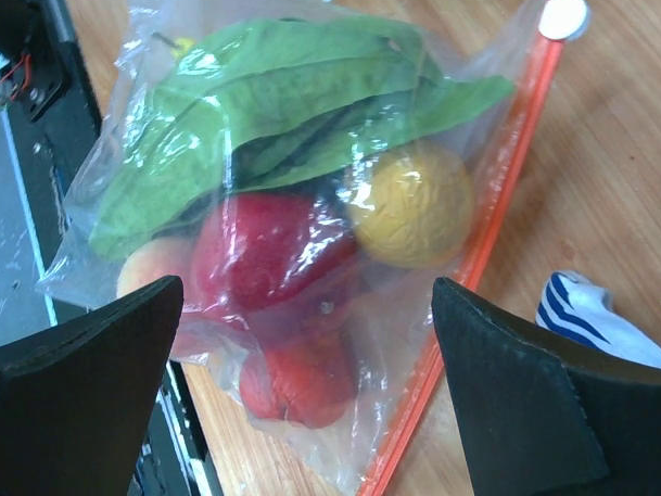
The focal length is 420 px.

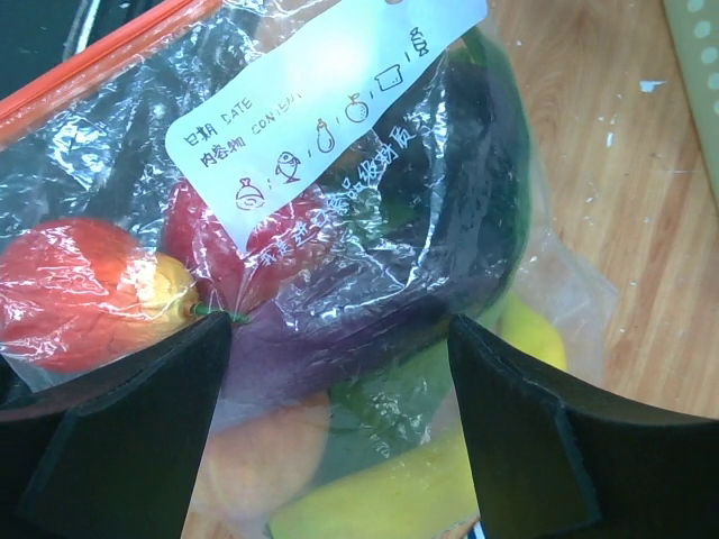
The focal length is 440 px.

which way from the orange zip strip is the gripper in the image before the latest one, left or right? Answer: Left
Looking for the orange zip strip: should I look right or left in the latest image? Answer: Left
